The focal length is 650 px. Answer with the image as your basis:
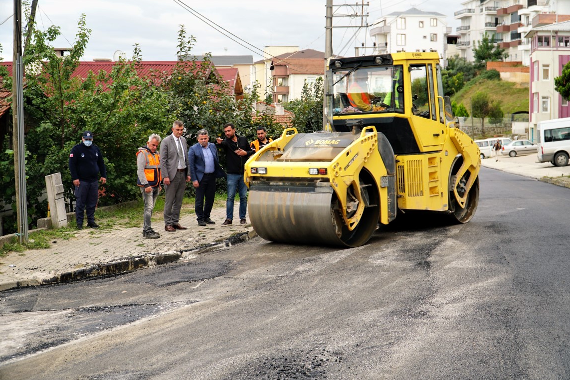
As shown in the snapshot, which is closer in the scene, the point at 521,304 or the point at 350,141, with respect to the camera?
the point at 521,304

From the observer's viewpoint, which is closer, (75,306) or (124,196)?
(75,306)

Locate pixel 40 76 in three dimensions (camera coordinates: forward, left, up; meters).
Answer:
(13.21, 4.94, 2.31)

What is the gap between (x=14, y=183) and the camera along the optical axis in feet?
44.8

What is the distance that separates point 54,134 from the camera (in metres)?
13.5

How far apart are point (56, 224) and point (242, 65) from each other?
2358 inches

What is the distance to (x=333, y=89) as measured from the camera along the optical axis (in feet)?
36.6

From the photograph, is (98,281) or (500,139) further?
(500,139)

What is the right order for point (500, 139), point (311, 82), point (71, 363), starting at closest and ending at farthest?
point (71, 363) < point (311, 82) < point (500, 139)

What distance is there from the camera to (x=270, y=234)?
9.90 m

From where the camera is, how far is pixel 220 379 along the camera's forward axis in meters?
4.51

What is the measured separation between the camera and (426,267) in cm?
808

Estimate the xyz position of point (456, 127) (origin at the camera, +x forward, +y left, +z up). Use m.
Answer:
(11.93, -3.13, 1.15)

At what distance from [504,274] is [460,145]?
15.5 ft

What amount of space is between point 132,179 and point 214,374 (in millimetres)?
10462

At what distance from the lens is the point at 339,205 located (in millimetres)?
9288

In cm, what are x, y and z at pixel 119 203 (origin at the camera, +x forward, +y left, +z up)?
(1441, 364, -30)

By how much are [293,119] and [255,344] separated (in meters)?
17.2

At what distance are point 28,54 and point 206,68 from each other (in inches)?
255

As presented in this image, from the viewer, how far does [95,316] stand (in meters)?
6.21

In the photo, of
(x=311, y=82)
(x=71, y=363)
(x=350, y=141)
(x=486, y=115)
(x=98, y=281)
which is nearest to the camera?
(x=71, y=363)

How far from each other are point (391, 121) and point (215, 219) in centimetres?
411

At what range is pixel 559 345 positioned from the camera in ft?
16.7
